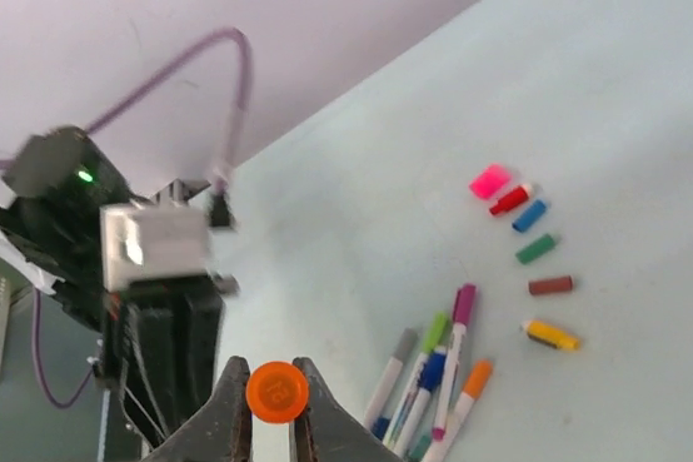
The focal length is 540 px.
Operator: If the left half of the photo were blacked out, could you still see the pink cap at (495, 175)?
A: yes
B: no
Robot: A
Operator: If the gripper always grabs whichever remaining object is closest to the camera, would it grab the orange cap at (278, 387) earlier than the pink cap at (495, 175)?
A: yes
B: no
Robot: A
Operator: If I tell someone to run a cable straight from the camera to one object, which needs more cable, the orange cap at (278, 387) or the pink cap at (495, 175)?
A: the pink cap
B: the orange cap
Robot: A
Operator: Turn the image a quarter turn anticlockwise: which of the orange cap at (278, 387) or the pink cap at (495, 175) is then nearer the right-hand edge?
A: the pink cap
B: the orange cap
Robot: B
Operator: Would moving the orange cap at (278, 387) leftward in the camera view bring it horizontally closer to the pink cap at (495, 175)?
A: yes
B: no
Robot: B
